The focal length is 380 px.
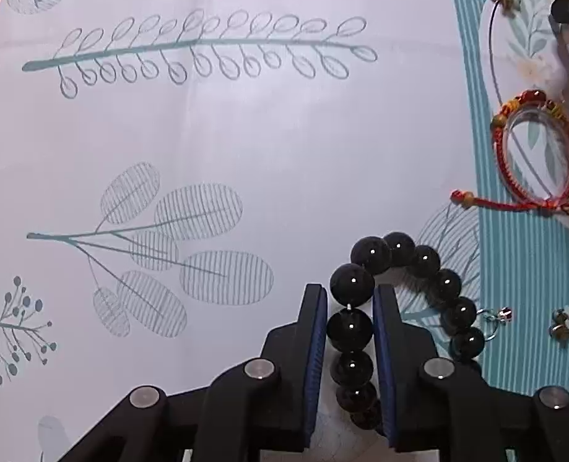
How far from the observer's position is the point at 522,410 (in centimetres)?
6.3

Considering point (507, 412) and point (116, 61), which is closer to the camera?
point (507, 412)

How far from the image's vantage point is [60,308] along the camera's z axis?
15.4 centimetres

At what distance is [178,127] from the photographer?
0.160 m

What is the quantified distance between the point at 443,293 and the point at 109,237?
147 millimetres

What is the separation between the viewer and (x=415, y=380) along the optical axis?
3.02 inches

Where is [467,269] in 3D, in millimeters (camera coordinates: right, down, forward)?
(83, 19, 161)

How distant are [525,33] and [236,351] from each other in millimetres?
233

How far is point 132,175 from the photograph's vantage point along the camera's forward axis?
0.158 m

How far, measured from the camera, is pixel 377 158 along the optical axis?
0.532 ft

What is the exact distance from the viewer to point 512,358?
6.27 inches

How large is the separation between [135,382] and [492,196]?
0.188 metres

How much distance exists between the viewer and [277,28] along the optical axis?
164mm

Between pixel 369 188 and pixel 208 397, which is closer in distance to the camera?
pixel 208 397

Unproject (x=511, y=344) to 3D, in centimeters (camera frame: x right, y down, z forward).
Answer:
(10.9, 6.0, 16.0)

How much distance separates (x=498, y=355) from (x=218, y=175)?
156mm

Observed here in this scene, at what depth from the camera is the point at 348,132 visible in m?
0.162

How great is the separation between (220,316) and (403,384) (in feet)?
0.315

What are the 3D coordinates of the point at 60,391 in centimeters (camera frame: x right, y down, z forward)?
(-11.2, 7.9, 15.1)

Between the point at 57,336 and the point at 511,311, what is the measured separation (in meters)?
0.218

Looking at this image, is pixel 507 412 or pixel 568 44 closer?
pixel 507 412
